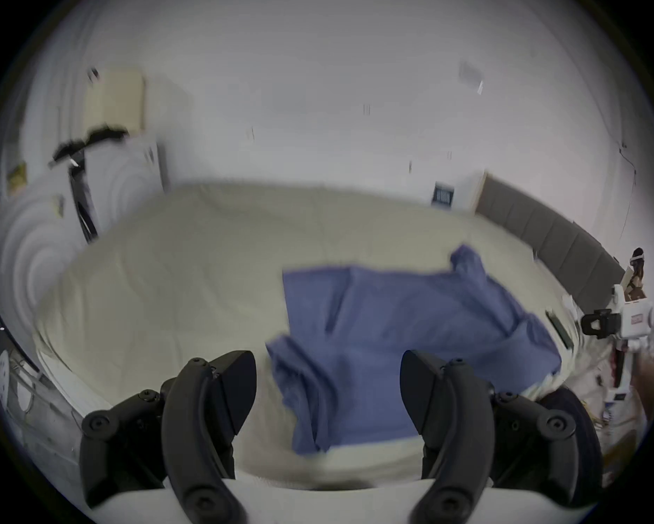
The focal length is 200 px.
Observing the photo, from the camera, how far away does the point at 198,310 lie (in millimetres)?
294

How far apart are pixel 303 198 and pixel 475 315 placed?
0.732 metres

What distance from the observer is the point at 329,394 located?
0.732ft

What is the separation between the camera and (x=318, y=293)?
1.210ft

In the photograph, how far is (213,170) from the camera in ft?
3.432

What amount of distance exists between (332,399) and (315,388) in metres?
0.027

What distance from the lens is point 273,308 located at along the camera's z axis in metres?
0.328

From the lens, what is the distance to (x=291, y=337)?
0.943 feet

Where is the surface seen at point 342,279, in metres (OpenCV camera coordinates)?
(0.033, 0.036, 0.409)

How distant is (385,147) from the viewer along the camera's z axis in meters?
1.032

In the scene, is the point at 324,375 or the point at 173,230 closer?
the point at 324,375

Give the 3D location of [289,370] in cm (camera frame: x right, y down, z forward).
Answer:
(-5.2, 14.9, 24.4)

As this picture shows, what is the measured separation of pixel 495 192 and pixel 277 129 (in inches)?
56.25

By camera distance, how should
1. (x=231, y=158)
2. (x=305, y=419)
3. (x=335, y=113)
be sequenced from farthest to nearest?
1. (x=231, y=158)
2. (x=335, y=113)
3. (x=305, y=419)

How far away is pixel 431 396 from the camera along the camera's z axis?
0.065m

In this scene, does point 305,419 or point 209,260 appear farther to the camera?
point 209,260

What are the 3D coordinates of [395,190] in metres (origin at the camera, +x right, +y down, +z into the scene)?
(0.441, -0.463, 1.192)

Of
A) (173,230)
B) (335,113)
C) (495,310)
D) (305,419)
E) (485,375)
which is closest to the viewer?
(305,419)

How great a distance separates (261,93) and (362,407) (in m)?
1.340

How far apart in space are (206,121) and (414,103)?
1.244 metres

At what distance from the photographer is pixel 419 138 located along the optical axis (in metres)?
0.992

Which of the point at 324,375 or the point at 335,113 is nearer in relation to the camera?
the point at 324,375

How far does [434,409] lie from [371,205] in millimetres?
872
